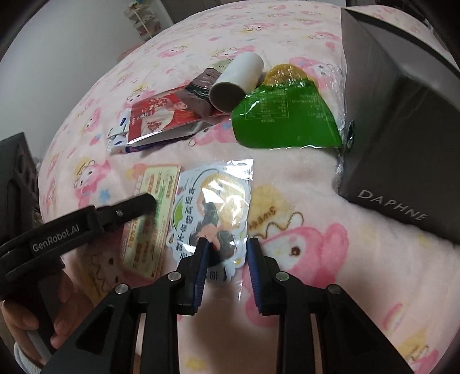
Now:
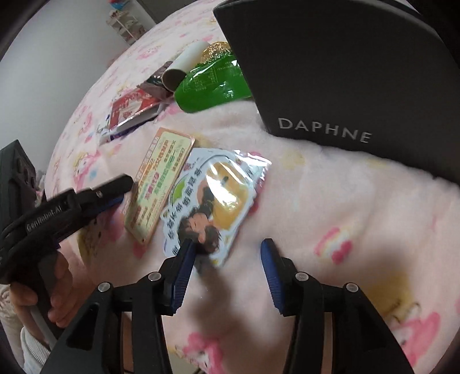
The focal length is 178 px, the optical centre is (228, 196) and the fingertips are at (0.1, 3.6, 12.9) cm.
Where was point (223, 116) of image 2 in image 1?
[296, 167]
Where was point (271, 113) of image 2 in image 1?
[358, 183]
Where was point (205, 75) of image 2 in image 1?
[274, 104]
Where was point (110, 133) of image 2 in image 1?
[127, 143]
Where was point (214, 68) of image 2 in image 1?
[286, 99]
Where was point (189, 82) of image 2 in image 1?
[252, 108]
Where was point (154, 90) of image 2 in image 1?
[196, 103]
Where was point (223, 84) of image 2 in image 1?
[294, 122]
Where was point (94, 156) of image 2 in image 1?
[102, 167]
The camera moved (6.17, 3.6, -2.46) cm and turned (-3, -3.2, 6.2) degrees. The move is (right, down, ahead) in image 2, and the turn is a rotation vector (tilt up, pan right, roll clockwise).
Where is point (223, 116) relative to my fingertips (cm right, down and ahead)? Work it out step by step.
In image 1: (296, 167)
Lens distortion: small
Without the rotation = (296, 167) rotated by (3, 3.2, -6.2) degrees = (304, 149)
Disparity in x = 304 - 223 = 81 px
Pixels from centre = 304 - 228 = 76 px
Depth = (focal length * move right - pixels from centre * move ahead) / disparity = (178 * 6.17 - 76 * (-2.46)) / 81 = (1098.26 - (-186.96)) / 81 = 1285.22 / 81 = 15.9 cm
Right of the camera ~ -0.5 cm
Down from the camera ~ -7.6 cm
Offset = (right, down, depth) - fingertips = (-0.5, -7.6, 15.9) - (0.1, 3.6, 12.9) = (-0.6, -11.2, 3.0) cm
Would closing now pinch that exact spot? no
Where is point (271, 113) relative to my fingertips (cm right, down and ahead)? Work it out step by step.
In image 1: (358, 183)
Lens distortion: too large to triangulate
Estimated depth ~ 11.2 cm
Right of the camera ~ 3.0 cm
Down from the camera ~ -5.8 cm
Offset = (right, down, depth) - fingertips = (3.0, -5.8, 11.2) - (0.1, 3.6, 12.9) = (2.9, -9.4, -1.7) cm
Would closing now pinch that exact spot? no
